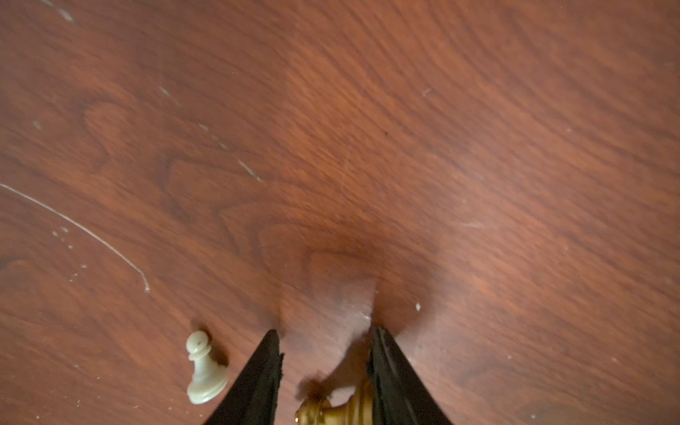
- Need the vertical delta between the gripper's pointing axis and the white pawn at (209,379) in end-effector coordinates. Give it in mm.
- 14 mm down
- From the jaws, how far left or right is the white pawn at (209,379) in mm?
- 50 mm left
